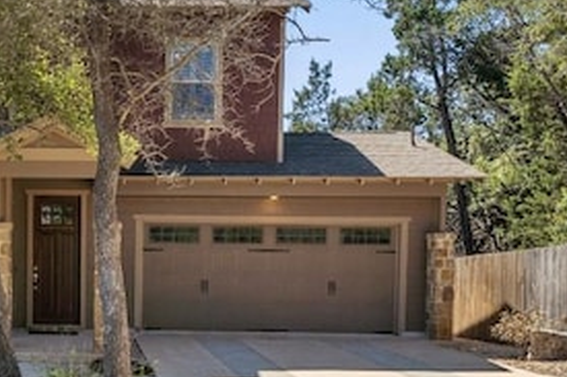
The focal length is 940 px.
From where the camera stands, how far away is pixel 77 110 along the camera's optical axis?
32.9 feet

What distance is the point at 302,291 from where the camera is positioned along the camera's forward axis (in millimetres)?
16097

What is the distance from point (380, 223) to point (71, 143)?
17.7 feet

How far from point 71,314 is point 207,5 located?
8.58m

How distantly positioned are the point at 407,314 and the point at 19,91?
9047 mm

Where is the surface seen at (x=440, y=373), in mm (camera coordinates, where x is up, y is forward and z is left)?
(-2218, 12097, -1850)

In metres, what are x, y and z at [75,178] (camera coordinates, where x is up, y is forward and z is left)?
(0.14, 14.19, 3.17)

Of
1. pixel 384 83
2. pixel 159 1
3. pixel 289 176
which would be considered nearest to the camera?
pixel 159 1

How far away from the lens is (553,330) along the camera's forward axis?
46.7 feet

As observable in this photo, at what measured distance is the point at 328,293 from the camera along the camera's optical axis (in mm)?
16165

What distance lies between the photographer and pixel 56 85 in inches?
375

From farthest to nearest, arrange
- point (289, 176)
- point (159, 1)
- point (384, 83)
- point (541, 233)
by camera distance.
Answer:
point (384, 83), point (541, 233), point (289, 176), point (159, 1)

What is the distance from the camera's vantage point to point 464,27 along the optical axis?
2461 cm

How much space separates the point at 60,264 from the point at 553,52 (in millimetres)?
8595

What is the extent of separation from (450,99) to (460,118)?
2.18 ft

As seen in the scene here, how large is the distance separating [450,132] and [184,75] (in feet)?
50.3

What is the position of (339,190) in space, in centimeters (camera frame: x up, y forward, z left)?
(-2, 1584, -89)

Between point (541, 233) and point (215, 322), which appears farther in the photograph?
point (541, 233)

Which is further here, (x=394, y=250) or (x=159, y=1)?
(x=394, y=250)

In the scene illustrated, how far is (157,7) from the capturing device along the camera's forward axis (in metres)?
7.69

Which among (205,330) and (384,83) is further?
(384,83)

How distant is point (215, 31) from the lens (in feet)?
24.8

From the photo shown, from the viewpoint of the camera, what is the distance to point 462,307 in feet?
58.1
